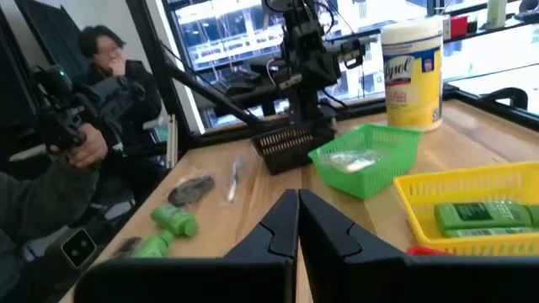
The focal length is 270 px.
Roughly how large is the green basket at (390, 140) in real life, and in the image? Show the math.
True size ≈ 16.8 cm
Edges: (324, 182), (420, 132)
Size in pixels = √((420 - 324)² + (182 - 132)²) = 108 px
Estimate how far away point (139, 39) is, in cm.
65.9
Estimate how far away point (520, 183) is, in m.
0.299
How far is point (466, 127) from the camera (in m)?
0.528
